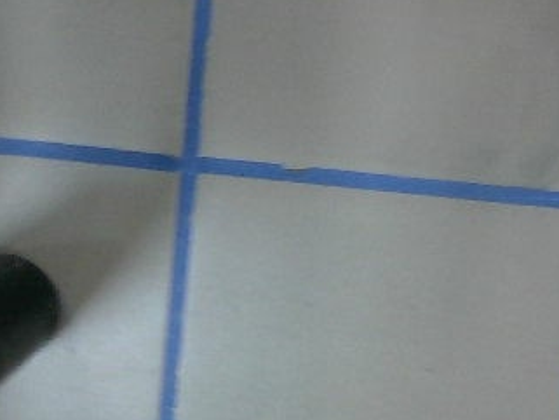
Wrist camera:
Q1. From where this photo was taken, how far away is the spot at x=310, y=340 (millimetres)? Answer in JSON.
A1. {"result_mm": 488}

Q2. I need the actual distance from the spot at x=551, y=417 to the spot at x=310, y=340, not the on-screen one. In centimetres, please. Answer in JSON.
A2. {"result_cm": 15.0}

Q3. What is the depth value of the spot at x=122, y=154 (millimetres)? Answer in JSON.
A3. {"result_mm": 483}

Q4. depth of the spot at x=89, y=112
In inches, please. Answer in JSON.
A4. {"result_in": 18.9}

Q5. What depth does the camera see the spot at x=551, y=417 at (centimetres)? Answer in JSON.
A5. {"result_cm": 47.4}

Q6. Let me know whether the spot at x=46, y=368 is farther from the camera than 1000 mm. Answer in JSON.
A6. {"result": false}

